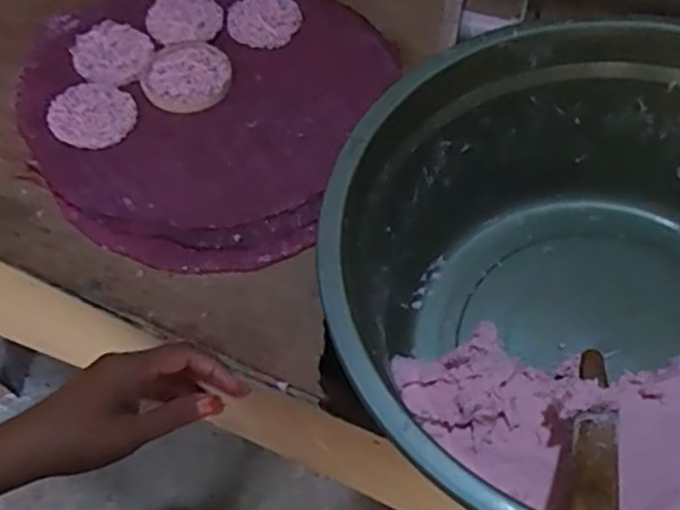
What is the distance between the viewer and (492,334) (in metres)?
0.515

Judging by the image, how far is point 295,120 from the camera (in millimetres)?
718

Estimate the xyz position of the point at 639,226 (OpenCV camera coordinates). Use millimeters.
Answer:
(284, -28, 618)

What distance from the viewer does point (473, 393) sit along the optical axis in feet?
1.554

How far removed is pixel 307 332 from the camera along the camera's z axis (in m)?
0.576

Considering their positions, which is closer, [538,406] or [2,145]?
[538,406]

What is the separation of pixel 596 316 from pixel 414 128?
23.0cm

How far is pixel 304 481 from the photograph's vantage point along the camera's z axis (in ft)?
4.609

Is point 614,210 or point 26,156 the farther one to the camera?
point 26,156

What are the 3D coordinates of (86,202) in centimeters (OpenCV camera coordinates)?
(-22.0, -4.2, 69.2)

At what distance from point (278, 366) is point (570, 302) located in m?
0.261

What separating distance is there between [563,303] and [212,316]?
306 millimetres

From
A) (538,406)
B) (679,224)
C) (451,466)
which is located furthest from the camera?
(679,224)

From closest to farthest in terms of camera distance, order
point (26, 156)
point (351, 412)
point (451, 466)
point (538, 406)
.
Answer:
1. point (451, 466)
2. point (538, 406)
3. point (351, 412)
4. point (26, 156)

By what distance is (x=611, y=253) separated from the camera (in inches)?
23.88

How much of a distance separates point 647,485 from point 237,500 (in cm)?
112.4

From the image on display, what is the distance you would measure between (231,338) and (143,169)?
203 mm

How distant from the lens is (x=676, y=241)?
606 millimetres

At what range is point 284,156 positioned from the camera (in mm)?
691

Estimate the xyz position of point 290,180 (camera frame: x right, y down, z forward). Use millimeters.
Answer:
(-39, -65, 669)

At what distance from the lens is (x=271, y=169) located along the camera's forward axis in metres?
0.680

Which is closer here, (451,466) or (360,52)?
(451,466)

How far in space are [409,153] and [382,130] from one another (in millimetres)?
45
